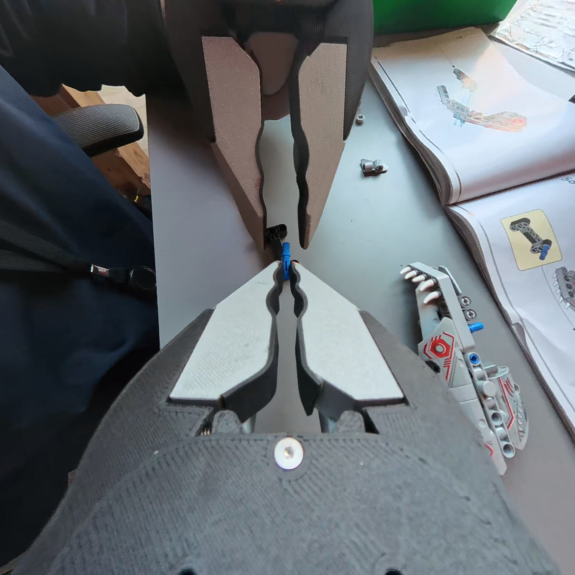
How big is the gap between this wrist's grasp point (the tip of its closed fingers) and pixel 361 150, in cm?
14.2

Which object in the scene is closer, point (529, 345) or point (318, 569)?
point (318, 569)

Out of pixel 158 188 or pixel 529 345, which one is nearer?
pixel 529 345

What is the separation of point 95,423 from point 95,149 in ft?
1.228

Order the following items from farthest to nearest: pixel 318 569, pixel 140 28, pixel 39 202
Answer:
pixel 140 28 > pixel 39 202 > pixel 318 569

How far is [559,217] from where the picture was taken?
17.1 cm

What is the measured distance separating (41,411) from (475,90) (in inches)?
17.43

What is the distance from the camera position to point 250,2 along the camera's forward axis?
0.102 m

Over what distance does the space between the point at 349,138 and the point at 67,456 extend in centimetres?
35.9

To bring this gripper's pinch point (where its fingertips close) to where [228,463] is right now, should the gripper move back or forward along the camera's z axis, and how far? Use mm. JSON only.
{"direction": "back", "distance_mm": 105}

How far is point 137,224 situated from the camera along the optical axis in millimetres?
271

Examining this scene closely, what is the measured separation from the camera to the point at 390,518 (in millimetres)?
41

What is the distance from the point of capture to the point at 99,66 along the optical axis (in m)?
0.236

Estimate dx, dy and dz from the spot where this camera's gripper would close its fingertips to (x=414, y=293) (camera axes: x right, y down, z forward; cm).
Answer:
(9.2, 1.8, 2.1)

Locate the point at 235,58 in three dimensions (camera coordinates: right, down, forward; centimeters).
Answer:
(-2.4, -10.5, 11.1)

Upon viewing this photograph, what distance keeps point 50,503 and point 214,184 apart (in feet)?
0.928

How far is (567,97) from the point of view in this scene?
0.218 m

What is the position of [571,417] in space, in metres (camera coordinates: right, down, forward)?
(0.166, 0.076, 0.141)

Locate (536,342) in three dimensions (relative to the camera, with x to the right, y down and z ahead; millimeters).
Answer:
(161, 35, 156)

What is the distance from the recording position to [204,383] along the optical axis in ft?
0.222

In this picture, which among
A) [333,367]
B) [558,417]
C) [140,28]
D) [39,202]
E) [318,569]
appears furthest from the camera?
[140,28]

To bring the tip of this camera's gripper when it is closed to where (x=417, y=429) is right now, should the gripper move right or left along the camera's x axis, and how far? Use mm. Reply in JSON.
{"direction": "right", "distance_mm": 32}

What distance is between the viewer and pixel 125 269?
238mm

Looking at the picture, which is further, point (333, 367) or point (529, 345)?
point (529, 345)

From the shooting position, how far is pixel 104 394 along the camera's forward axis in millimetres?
218

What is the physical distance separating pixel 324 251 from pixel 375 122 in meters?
0.141

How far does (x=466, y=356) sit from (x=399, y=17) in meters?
0.333
